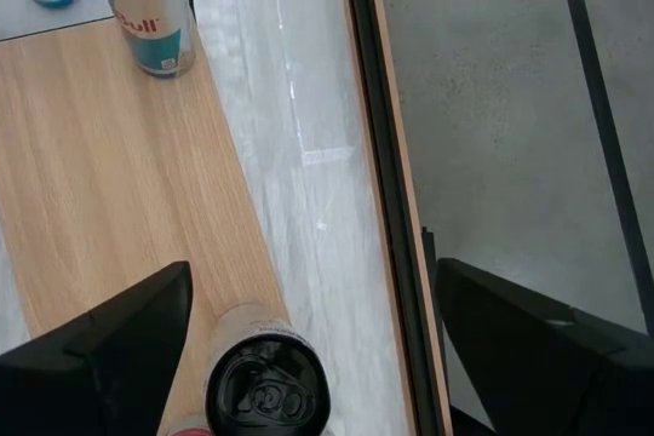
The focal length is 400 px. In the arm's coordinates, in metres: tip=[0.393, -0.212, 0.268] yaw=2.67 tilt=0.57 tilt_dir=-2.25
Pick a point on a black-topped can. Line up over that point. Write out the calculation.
Black-topped can: pixel (265, 388)
Going straight down, the gripper lands at: (252, 292)
Gap right in the image: about -0.006 m, ignoring height (the point only appears right of the landing spot because of the viewpoint)
Gap up in the image: about -0.040 m
Image right, in the arm's axes = (cos(yaw), sin(yaw)) = (cos(2.67), sin(2.67)) = (-0.891, 0.454)
Image up, in the arm's axes = (-sin(yaw), cos(yaw)) = (-0.454, -0.891)
Move = gap right * image right + gap up * image up = -0.006 * (-0.891, 0.454) + (-0.040) * (-0.454, -0.891) = (0.024, 0.033) m
Goal = tip + move = (0.393, -0.212) + (0.024, 0.033) = (0.417, -0.179) m
Length of the move = sqrt(0.024^2 + 0.033^2) = 0.041 m
Lined up before moving (within 0.02 m)? 0.041 >= 0.02, so no
